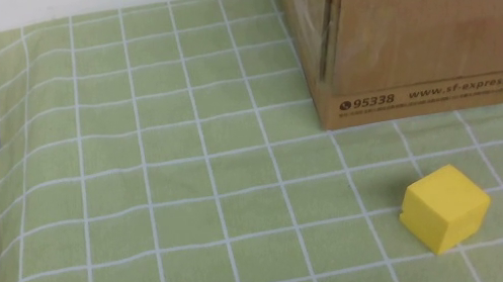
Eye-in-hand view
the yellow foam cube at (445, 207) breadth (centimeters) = 5
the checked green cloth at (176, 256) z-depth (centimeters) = 42
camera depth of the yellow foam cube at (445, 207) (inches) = 15
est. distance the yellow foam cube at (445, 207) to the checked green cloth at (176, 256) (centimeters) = 18
